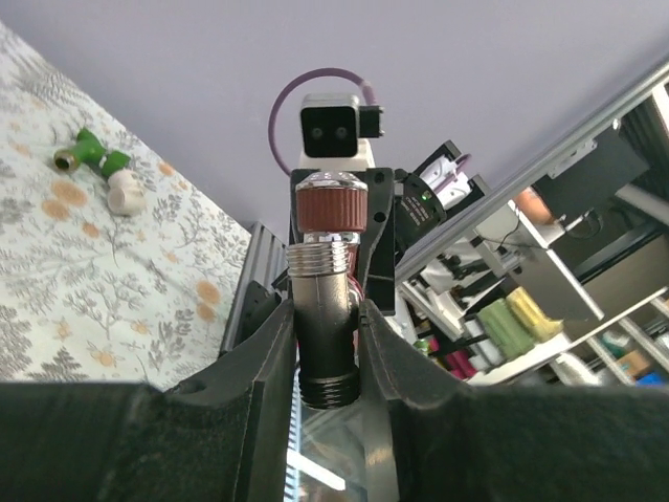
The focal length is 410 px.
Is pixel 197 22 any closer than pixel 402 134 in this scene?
Yes

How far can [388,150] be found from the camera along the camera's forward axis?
0.79 meters

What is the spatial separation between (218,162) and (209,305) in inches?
13.09

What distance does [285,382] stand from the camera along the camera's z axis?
10.7cm

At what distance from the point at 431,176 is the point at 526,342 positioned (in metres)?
3.17

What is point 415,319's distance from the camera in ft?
5.10

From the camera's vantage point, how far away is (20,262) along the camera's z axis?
0.37m

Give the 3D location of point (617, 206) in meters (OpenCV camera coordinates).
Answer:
(3.753, -0.584, 5.329)

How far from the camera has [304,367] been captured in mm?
130

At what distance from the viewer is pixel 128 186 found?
0.51 metres

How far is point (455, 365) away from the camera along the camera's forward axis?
3.60 meters

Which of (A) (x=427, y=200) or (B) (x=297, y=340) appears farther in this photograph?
(A) (x=427, y=200)

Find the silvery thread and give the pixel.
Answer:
[326,257]

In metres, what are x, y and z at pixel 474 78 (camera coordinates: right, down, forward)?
(0.254, -0.312, 0.733)

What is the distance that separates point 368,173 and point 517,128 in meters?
0.64

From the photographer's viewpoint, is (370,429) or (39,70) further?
(39,70)

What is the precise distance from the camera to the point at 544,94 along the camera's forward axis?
75.8cm

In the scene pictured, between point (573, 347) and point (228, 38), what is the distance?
178.43 inches
